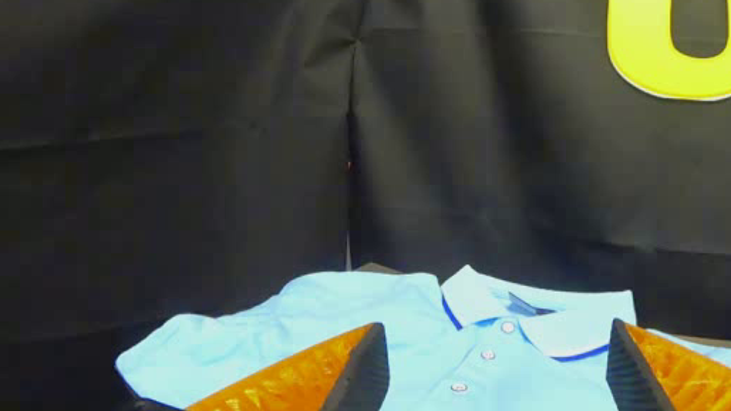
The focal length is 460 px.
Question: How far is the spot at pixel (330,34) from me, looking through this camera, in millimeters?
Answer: 783 millimeters

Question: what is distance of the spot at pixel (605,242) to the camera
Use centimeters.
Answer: 67.5 centimeters

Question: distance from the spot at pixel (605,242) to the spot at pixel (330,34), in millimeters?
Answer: 638 millimeters

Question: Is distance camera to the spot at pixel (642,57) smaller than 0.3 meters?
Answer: No

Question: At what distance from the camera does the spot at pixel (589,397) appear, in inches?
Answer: 8.6 inches

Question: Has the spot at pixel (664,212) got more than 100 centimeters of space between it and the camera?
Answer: No

